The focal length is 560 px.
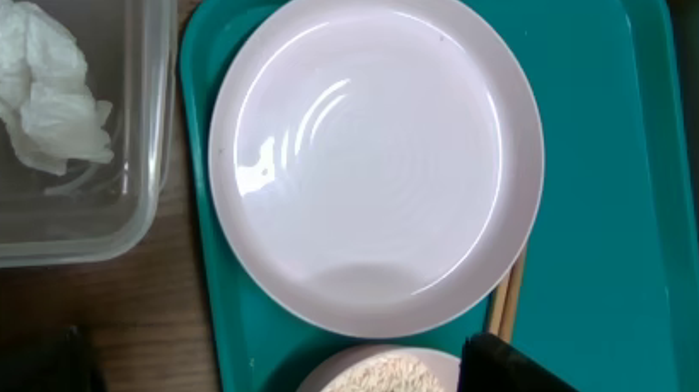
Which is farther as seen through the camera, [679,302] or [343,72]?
[679,302]

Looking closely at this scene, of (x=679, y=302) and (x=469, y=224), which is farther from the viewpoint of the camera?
(x=679, y=302)

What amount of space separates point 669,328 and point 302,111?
0.920 ft

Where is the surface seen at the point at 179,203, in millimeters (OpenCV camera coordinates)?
(-87, 4, 276)

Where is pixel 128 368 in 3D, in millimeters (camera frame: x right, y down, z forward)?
(-110, 87, 270)

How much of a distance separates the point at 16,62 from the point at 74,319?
127 millimetres

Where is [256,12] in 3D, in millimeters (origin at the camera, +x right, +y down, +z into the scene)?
(-49, -95, 280)

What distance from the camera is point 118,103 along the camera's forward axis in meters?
0.26

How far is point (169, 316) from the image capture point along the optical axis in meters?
0.28

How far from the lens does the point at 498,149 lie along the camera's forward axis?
32.8cm

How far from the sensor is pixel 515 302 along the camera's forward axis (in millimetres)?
342

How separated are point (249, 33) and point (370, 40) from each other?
0.07 meters

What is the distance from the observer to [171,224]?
10.81 inches

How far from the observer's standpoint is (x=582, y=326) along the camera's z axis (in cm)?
36.5

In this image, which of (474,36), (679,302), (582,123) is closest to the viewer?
(474,36)

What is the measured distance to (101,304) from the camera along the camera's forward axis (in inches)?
10.39

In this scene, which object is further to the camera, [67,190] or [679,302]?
[679,302]

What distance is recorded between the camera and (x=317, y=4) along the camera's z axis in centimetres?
27.6

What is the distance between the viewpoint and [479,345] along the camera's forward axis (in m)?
0.09

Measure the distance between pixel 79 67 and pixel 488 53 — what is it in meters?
0.21

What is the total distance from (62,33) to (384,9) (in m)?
0.16

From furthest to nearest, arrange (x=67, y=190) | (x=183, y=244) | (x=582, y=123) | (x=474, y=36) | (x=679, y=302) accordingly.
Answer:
(x=679, y=302), (x=582, y=123), (x=474, y=36), (x=183, y=244), (x=67, y=190)
